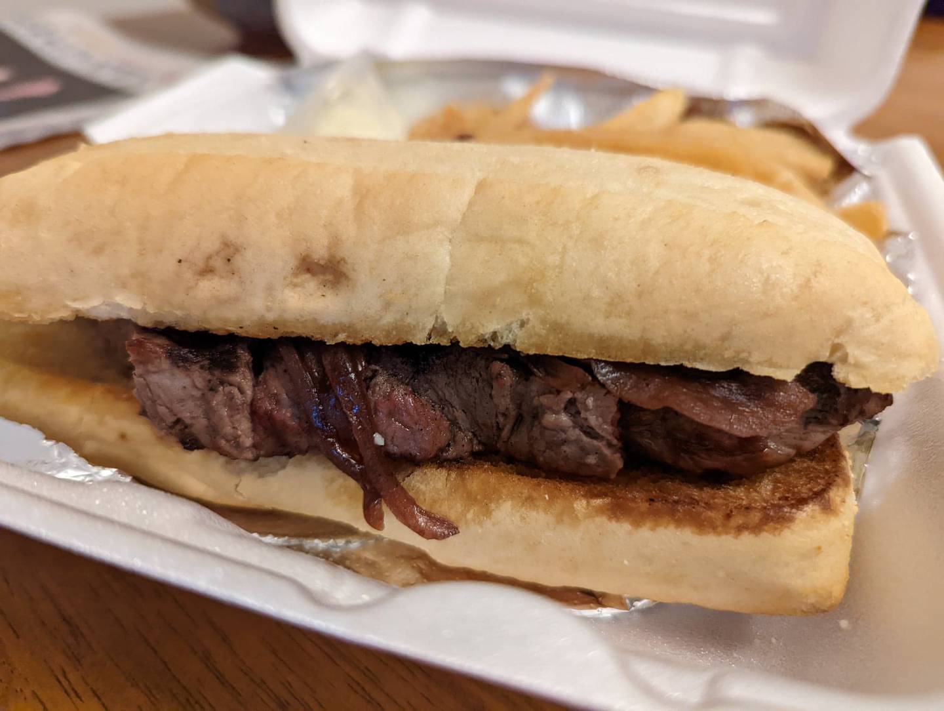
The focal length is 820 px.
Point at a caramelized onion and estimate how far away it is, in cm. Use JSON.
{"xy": [369, 451], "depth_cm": 13.9}
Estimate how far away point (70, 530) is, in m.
0.124
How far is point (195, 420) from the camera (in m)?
0.141
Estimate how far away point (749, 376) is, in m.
0.126
